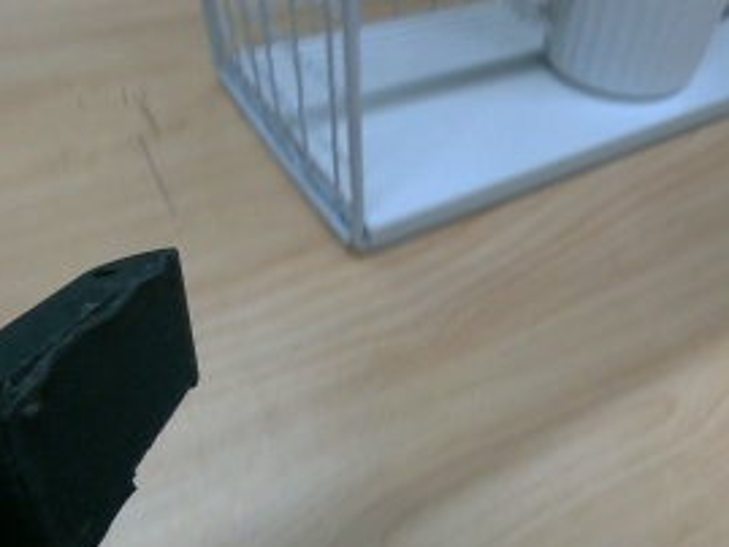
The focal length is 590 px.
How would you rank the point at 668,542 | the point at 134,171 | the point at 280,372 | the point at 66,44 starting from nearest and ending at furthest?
the point at 668,542 < the point at 280,372 < the point at 134,171 < the point at 66,44

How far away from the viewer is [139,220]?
0.257m

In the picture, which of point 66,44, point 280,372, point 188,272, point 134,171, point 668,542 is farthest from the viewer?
point 66,44

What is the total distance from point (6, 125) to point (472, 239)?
0.233 metres

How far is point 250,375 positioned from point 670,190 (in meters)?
0.204

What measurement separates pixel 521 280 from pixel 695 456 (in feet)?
0.287

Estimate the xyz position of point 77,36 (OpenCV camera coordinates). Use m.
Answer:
(-0.168, -0.141, 0.374)

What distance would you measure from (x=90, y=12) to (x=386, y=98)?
228 mm

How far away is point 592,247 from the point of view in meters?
0.237

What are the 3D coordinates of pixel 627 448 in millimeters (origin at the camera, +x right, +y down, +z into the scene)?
(83, 55, 176)

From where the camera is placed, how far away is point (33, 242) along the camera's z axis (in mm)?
249

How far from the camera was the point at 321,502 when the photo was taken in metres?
0.170

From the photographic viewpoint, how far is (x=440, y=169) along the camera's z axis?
0.818ft

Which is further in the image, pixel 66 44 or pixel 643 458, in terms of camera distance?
pixel 66 44

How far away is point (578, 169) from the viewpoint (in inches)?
10.67

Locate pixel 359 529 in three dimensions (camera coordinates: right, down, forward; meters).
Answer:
(-0.001, 0.071, 0.164)

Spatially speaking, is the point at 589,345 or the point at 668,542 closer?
the point at 668,542

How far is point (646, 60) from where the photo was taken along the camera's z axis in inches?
10.21

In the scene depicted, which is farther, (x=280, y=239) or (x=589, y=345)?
(x=280, y=239)

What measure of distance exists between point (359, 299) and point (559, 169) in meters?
0.110

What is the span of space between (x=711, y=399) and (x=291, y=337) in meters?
0.147

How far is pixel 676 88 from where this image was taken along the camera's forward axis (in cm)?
27.6

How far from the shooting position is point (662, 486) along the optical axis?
167 millimetres
